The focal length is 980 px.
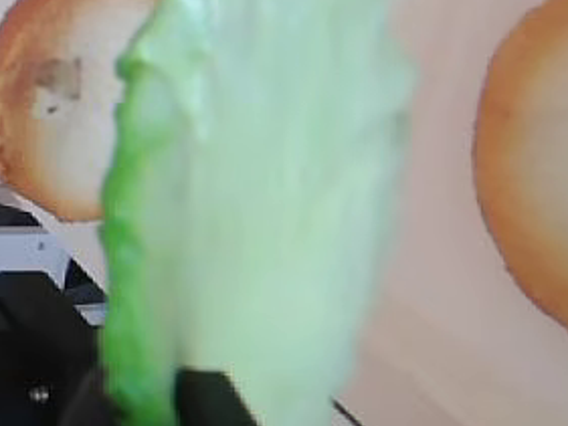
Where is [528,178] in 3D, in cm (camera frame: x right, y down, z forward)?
(6.2, -0.9, 26.5)

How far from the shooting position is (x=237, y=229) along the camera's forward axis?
0.14m

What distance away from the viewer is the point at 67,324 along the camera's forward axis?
0.48 metres

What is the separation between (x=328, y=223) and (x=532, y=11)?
13.0 cm

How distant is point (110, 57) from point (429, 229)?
120 millimetres

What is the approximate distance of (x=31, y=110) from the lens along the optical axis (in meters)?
0.32

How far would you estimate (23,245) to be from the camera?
1.13 meters

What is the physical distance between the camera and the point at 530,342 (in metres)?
0.28

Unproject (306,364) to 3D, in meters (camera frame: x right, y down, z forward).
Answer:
(0.004, 0.025, 0.161)

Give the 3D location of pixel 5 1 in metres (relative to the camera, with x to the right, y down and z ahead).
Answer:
(-0.150, -0.115, 0.521)

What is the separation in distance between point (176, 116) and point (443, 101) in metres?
0.19

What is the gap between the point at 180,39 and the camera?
12.3 cm

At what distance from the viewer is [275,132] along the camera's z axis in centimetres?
14.2

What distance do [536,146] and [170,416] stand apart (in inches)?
6.89

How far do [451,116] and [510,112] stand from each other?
3.5 centimetres

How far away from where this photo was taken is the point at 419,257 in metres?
0.31

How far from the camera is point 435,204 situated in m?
0.31
